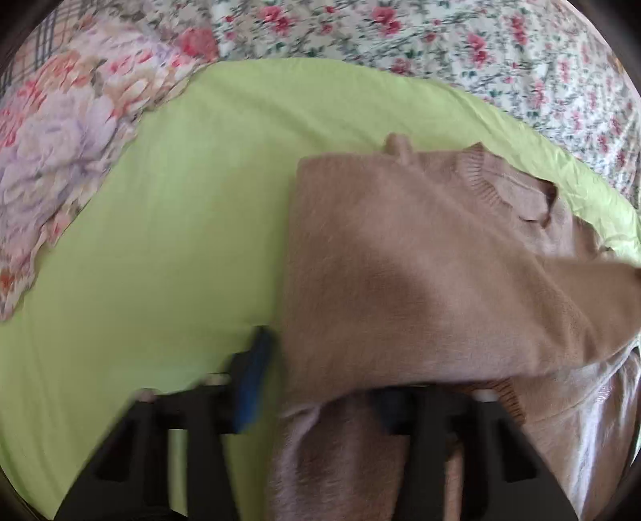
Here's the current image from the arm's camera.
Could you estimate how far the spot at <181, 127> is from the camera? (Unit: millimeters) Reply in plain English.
From the look of it, the spot at <181, 127> is 197 millimetres from the camera.

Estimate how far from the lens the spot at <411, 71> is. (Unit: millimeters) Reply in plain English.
The spot at <411, 71> has a depth from the camera of 253 millimetres.

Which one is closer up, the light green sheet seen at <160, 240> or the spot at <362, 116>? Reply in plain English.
In this photo, of the light green sheet seen at <160, 240> and the spot at <362, 116>, the one closer to the camera is the light green sheet seen at <160, 240>.

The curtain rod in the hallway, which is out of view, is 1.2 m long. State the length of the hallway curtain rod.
The hallway curtain rod is 1.2 m long.

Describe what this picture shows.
A brown knitted sweater lies partly folded on light green fabric, with black gripper jaws in the foreground and floral fabrics behind.

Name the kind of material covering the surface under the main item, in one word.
Fabric

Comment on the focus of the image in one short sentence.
The image is somewhat soft, with blur on parts of the gripper and garment.

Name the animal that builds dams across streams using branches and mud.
The beaver

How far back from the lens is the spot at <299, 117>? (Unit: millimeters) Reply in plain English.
The photo places the spot at <299, 117> at a depth of 204 millimetres.

